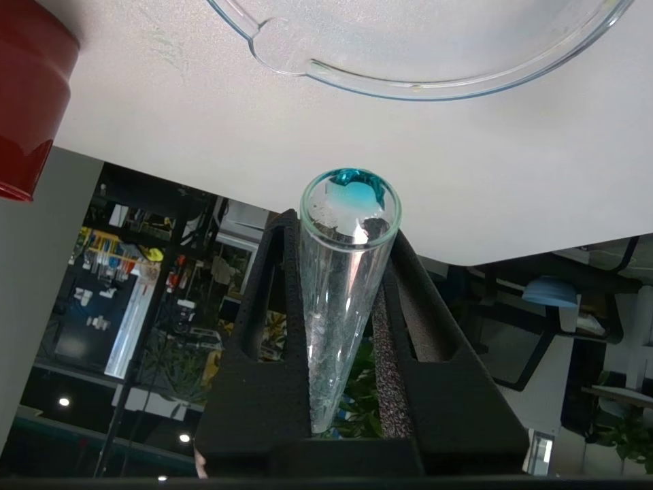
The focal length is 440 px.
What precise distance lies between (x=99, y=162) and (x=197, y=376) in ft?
11.215

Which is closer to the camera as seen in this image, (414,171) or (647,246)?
(414,171)

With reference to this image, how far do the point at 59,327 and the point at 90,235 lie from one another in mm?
2412

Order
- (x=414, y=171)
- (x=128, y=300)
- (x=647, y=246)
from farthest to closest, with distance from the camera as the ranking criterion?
1. (x=128, y=300)
2. (x=647, y=246)
3. (x=414, y=171)

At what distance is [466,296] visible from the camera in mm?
2109

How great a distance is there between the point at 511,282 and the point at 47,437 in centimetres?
427.0

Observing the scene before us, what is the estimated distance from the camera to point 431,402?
0.074 meters

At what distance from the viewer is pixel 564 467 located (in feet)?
10.373

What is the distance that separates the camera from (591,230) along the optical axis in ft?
0.983

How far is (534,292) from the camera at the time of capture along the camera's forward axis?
1884 mm

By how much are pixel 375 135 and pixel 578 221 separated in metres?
0.148

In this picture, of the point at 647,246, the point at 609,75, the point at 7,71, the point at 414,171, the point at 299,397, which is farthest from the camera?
the point at 647,246

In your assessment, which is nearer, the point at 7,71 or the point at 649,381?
the point at 7,71

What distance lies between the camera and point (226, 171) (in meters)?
0.401

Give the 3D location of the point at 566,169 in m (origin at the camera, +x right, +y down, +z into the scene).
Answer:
(0.121, -0.038, 0.229)

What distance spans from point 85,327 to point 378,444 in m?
4.564

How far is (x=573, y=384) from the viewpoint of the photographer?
3157 mm

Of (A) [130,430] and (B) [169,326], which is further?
(A) [130,430]

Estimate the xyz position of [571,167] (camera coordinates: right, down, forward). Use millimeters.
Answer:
(121, -38, 224)

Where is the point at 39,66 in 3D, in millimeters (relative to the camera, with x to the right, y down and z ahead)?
(-140, -87, 202)

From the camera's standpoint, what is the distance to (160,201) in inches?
66.47

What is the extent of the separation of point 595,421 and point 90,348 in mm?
4163

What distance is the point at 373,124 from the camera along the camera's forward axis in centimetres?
23.6
